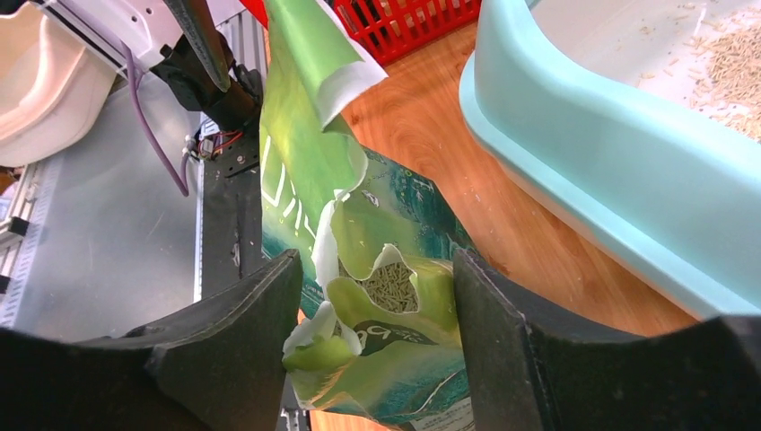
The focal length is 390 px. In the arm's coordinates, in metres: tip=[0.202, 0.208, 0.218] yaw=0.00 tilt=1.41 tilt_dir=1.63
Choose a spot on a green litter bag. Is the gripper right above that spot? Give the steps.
Green litter bag: pixel (395, 296)
Where the gripper would land: (456, 353)
Error right in the image ≈ 0.015 m, after correcting for the viewing angle (in raw pixels, the point is left of the landing spot)
Error up in the image ≈ -0.019 m, after correcting for the viewing angle (in raw pixels, the point is above the landing spot)
Image right, in the arm's axes = (cos(yaw), sin(yaw)) = (cos(0.00), sin(0.00)) = (1.000, 0.000)
Image up, in the arm's axes = (-sin(yaw), cos(yaw)) = (0.000, 1.000)
Move = error right · image right + error up · image up = 0.015 · (1.000, 0.000) + (-0.019) · (0.000, 1.000) = (0.015, -0.019) m
Goal = tip + move = (0.202, 0.208) + (0.015, -0.019) = (0.217, 0.189) m
Length of the move = √(0.015² + (-0.019)²) = 0.024 m
Lined up (within 0.02 m)? 0.024 ≥ 0.02, so no
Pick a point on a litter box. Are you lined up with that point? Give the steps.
Litter box: pixel (588, 109)
Where the gripper would land: (456, 353)
Error right in the image ≈ 0.107 m
Error up in the image ≈ 0.089 m
Image right, in the arm's axes = (cos(yaw), sin(yaw)) = (cos(0.00), sin(0.00)) = (1.000, 0.000)
Image up, in the arm's axes = (-sin(yaw), cos(yaw)) = (0.000, 1.000)
Move = error right · image right + error up · image up = 0.107 · (1.000, 0.000) + 0.089 · (0.000, 1.000) = (0.107, 0.089) m
Goal = tip + move = (0.202, 0.208) + (0.107, 0.089) = (0.309, 0.297) m
Length of the move = √(0.107² + 0.089²) = 0.139 m
Lined up (within 0.02 m)? 0.139 ≥ 0.02, so no
